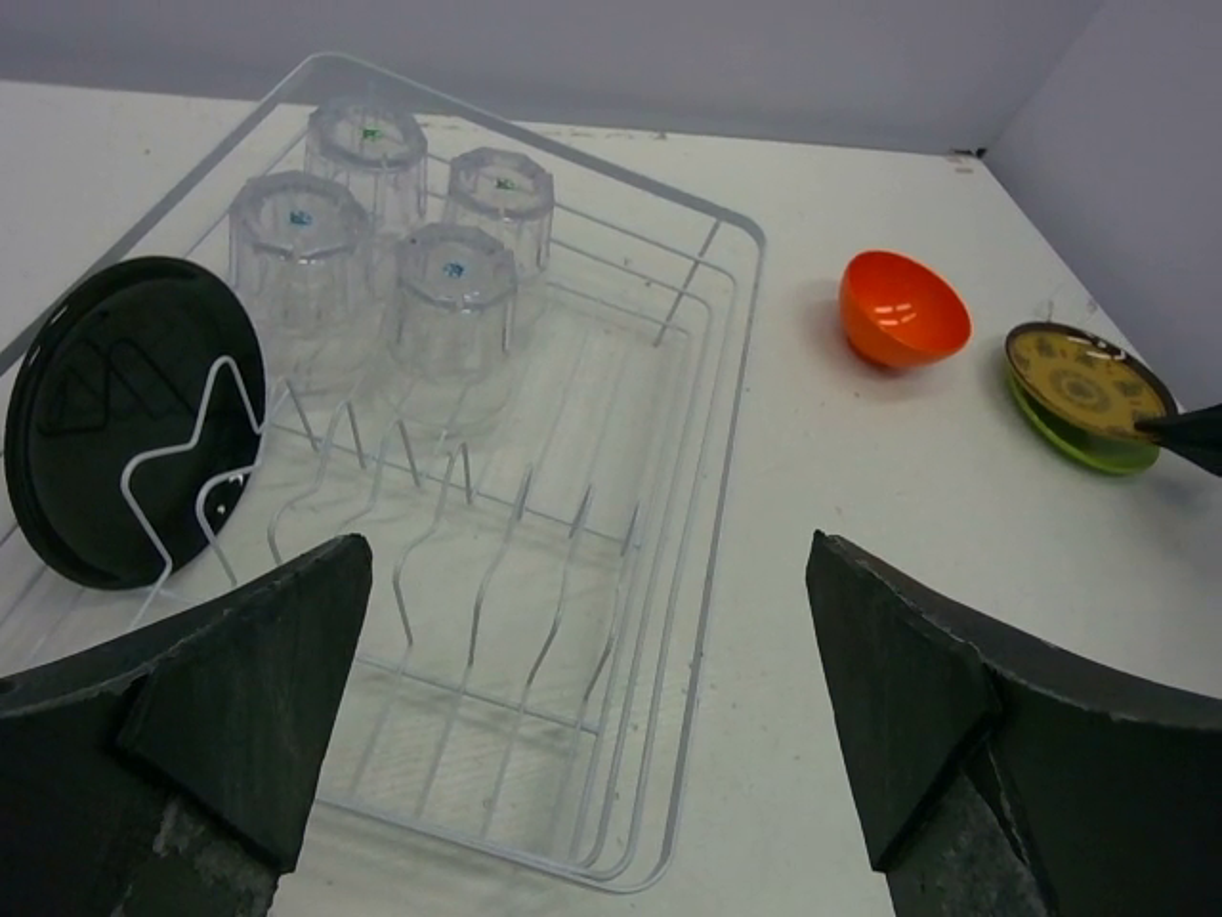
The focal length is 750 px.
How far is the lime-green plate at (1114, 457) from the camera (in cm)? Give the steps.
Actual span ~ 12.8 cm
Edges: (1014, 399), (1145, 469)
Apparent span = sqrt((1145 - 1014)**2 + (469 - 399)**2) = 149 px
Distance from the camera = focal length * actual span / apparent span = 750 * 12.8 / 149 = 64.4 cm
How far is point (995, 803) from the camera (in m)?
0.077
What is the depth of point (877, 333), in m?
0.567
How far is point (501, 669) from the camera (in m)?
0.394
